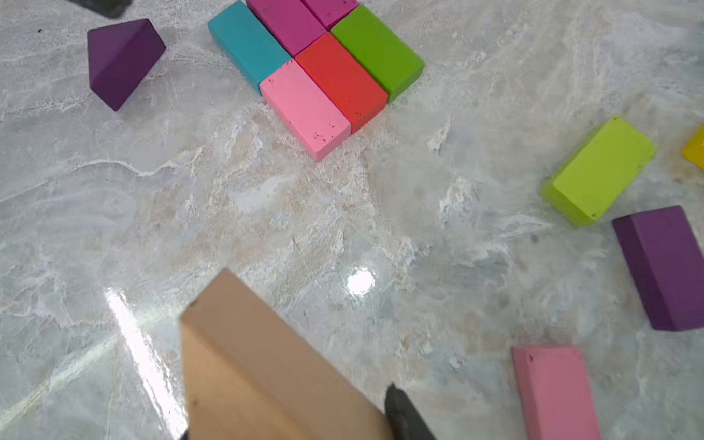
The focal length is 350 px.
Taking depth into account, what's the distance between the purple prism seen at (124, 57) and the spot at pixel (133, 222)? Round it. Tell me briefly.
They're about 10 centimeters apart.
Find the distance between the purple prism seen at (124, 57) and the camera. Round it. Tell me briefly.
It's about 21 centimeters away.
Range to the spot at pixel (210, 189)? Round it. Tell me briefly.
Close to 22 centimeters.
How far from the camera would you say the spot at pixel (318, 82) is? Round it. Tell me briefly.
22 centimeters or so.
